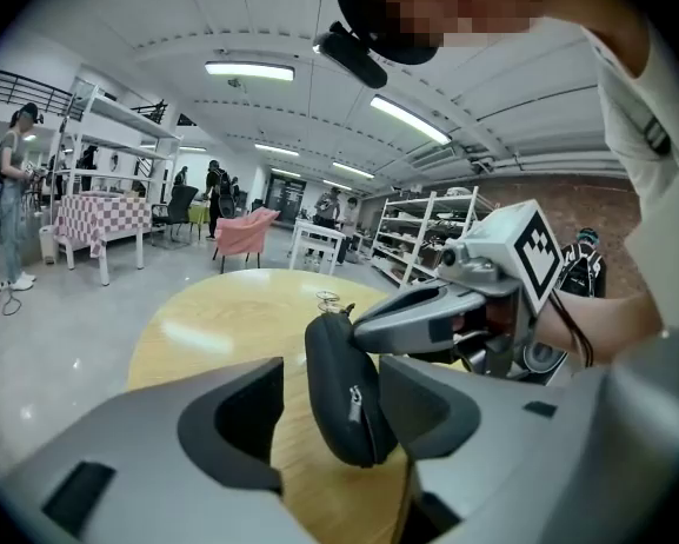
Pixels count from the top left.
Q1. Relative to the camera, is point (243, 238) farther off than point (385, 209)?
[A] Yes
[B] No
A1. [B]

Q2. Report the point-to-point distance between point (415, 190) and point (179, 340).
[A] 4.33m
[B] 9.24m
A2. [A]

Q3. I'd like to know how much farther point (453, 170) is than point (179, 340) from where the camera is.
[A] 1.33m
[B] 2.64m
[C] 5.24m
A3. [B]

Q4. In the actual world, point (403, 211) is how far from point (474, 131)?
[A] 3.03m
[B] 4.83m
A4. [A]

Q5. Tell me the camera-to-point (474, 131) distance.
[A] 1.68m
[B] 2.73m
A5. [A]

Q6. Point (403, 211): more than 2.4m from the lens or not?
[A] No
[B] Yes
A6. [B]

